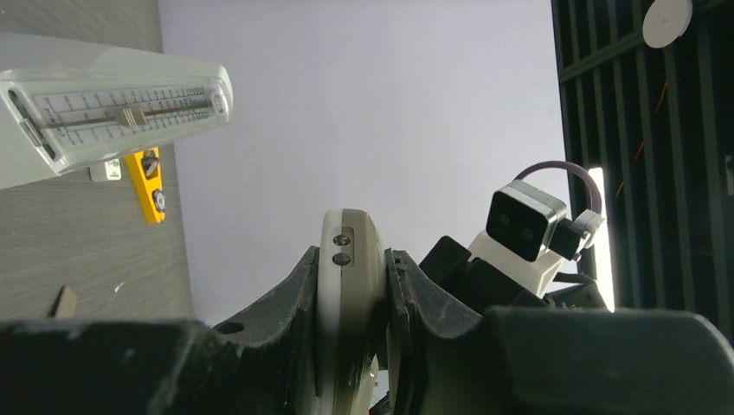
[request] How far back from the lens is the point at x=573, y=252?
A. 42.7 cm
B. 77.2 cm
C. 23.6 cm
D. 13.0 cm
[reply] C
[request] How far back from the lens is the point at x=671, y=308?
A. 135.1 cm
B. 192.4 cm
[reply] B
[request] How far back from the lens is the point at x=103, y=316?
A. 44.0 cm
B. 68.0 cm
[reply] A
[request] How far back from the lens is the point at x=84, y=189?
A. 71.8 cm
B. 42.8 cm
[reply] B
